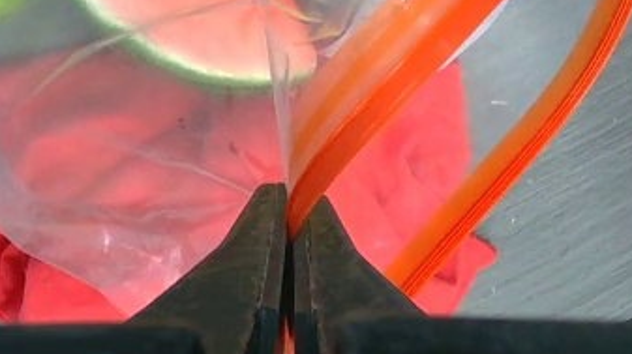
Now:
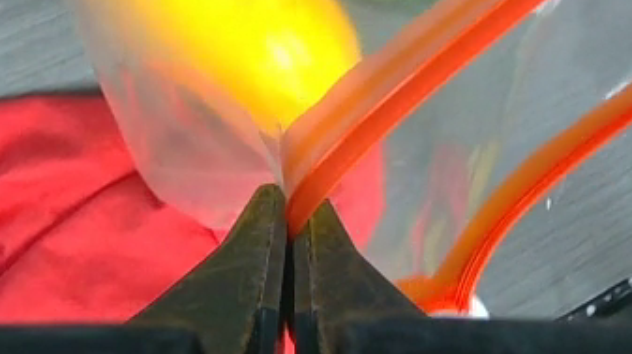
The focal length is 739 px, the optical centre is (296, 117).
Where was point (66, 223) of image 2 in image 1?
[107, 186]
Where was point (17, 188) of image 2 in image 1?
[55, 149]
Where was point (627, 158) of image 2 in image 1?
out of view
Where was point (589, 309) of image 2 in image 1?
out of view
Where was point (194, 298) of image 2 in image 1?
on the gripper
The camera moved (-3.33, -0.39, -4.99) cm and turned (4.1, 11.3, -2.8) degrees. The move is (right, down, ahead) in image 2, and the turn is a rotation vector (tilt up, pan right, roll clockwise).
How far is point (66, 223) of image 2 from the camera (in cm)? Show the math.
Match in image 1: (107, 186)
Lens distortion: small
With the camera's turn undone = (107, 186) rotated by (-4.1, -11.3, 2.8) degrees = (-66, 233)
Shift in x = -66 - 66 = -132 px
Pixels from centre = -66 - 296 = -362 px
Depth = (focal length * move right - pixels from centre * move ahead) / shift = (739 * (-3.33) - (-362) * (-4.99)) / (-132) = (-2460.87 - 1806.38) / (-132) = -4267.25 / (-132) = 32.3 cm
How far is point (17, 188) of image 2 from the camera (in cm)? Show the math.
Match in image 1: (55, 149)
Lens distortion: small
With the camera's turn undone = (55, 149) rotated by (-4.1, -11.3, 2.8) degrees = (-124, 191)
Shift in x = -124 - 17 = -141 px
Pixels from centre = -124 - 296 = -420 px
Depth = (focal length * move right - pixels from centre * move ahead) / shift = (739 * (-3.33) - (-420) * (-4.99)) / (-141) = (-2460.87 - 2095.8) / (-141) = -4556.67 / (-141) = 32.3 cm
